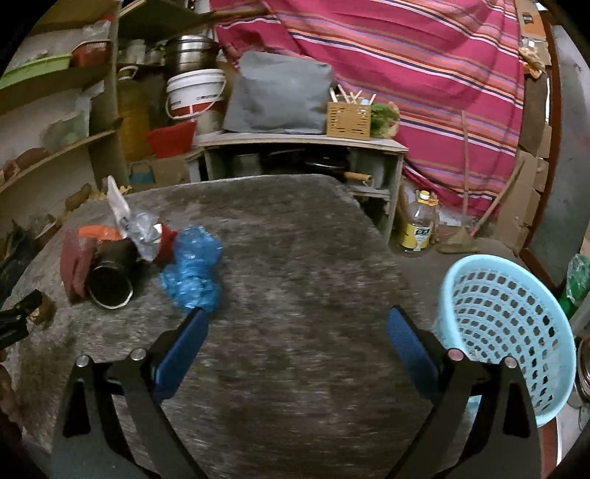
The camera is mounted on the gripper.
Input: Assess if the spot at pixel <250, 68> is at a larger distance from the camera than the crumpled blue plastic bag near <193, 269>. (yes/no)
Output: yes
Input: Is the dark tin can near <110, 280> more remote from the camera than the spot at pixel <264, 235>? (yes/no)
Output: no
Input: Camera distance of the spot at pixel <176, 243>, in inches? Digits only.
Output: 9.1
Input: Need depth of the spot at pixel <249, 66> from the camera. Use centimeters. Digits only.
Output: 69.6
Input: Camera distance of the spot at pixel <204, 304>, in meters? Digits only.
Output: 0.174
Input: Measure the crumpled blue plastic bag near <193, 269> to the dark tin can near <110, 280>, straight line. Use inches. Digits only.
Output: 4.3
